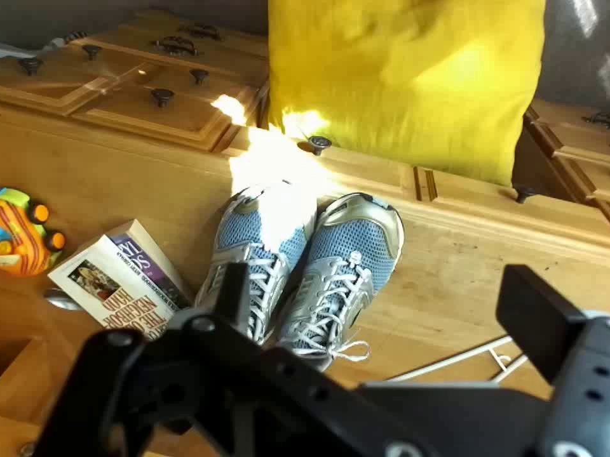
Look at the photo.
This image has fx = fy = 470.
From the camera, how far is the books at (122, 280)? Use mm. Tell me briefly. Around 587 mm.
Please compare the spot at (133, 395) and the orange toy car at (10, 231) and say which is nearer to the camera. Tell me briefly. The nearer one is the spot at (133, 395).
Is the spot at (488, 328) less than 400 mm from the camera? Answer yes or no. No.
is the spot at (189, 103) further away than 1100 mm from cam
Answer yes or no. No.
Is the spot at (128, 259) set back farther from the camera than the spot at (544, 285)? Answer yes or no. Yes.
depth check: the spot at (600, 356) vs the spot at (523, 256), which is farther
Tell me briefly. The spot at (523, 256) is the farther one.
